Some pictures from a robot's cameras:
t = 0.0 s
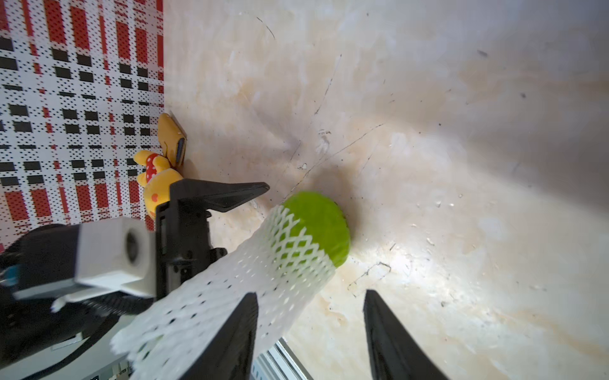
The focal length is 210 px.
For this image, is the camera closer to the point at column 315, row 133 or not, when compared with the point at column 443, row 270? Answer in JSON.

{"estimate": false}

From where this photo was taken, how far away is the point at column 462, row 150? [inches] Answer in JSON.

{"estimate_in": 5.9}

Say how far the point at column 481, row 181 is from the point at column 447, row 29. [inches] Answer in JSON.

{"estimate_in": 3.9}

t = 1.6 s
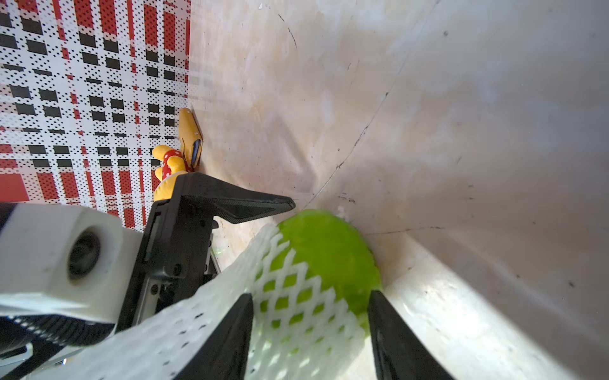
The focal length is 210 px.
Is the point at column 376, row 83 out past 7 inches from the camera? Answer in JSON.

{"estimate": false}

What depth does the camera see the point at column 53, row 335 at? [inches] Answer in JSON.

{"estimate_in": 4.3}

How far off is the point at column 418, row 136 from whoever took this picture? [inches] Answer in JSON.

{"estimate_in": 4.4}

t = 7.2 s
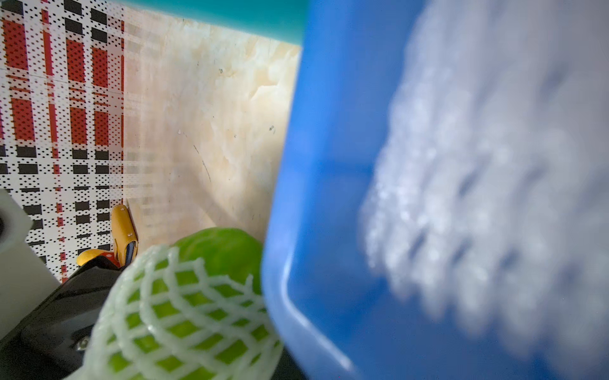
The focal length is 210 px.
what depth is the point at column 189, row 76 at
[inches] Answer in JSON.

{"estimate_in": 8.0}

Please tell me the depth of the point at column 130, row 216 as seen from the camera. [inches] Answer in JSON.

{"estimate_in": 16.5}

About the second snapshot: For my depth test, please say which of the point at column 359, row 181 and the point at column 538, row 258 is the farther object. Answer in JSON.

{"estimate": "point at column 359, row 181"}

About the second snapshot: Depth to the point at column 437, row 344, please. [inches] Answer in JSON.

{"estimate_in": 4.5}

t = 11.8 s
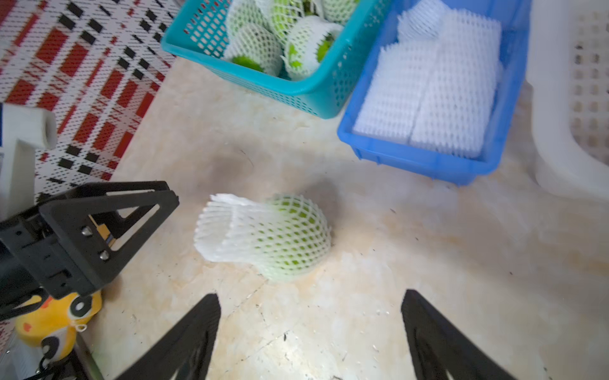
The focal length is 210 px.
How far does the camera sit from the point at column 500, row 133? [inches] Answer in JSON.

{"estimate_in": 6.4}

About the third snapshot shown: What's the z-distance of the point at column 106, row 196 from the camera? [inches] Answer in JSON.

{"estimate_in": 19.8}

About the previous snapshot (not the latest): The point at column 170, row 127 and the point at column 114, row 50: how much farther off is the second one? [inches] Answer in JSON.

{"estimate_in": 7.8}

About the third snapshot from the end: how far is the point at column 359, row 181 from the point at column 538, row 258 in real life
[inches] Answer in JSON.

{"estimate_in": 3.4}

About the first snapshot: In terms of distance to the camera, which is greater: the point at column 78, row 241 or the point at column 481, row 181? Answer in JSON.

{"estimate": "point at column 481, row 181"}

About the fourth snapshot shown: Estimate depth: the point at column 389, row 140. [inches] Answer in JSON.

{"estimate_in": 8.4}

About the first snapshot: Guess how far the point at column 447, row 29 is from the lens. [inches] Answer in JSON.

{"estimate_in": 5.8}

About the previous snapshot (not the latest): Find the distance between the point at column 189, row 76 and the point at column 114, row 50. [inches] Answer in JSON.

{"estimate_in": 16.2}

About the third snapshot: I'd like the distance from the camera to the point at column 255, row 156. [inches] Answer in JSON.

{"estimate_in": 5.5}

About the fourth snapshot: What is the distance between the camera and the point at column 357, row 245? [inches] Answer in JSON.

{"estimate_in": 9.3}

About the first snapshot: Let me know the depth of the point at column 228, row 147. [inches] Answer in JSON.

{"estimate_in": 13.9}

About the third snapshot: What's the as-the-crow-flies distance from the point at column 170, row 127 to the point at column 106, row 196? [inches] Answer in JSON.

{"estimate_in": 16.4}

